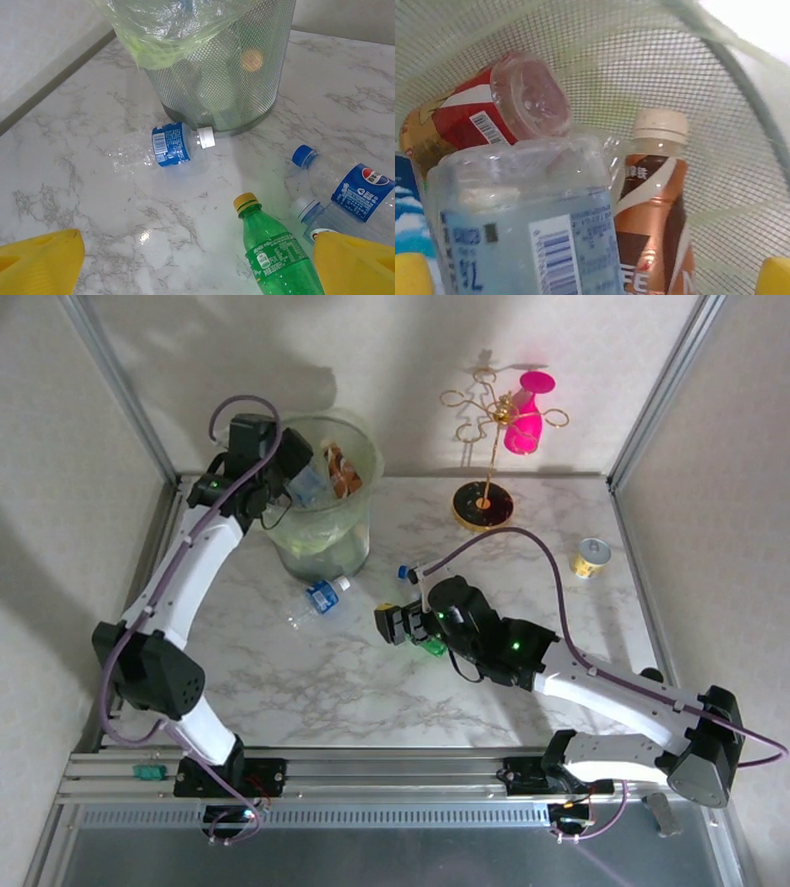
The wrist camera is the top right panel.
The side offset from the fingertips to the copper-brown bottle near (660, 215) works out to 3.5cm right.
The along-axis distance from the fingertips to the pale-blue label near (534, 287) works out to 2.2cm.
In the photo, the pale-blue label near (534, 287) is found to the left of the gripper.
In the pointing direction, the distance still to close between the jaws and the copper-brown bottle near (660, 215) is 10.8cm.
